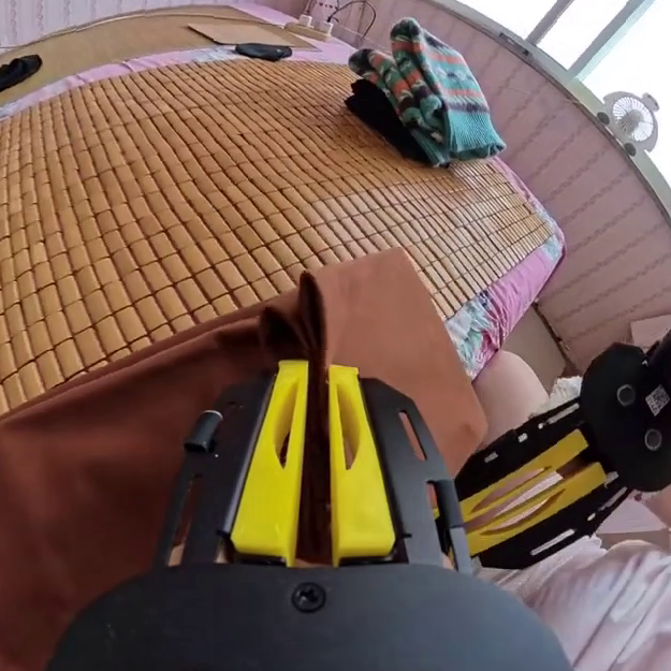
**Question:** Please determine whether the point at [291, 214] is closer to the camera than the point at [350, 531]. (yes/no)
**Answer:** no

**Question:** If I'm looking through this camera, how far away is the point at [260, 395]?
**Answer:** 10 centimetres

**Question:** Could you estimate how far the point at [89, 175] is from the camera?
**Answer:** 26 centimetres

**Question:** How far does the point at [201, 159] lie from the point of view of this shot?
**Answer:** 33 centimetres

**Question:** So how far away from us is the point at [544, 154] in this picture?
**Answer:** 91 centimetres

